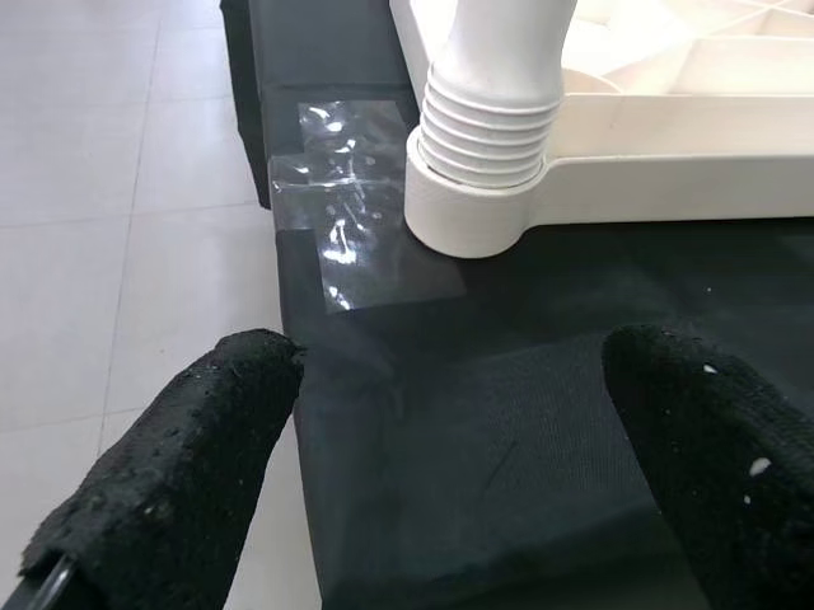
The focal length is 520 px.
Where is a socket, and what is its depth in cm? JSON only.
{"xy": [464, 221], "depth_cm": 21.9}
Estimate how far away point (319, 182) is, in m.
0.27
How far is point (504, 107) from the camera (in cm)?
17.9
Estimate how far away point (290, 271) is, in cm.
22.7
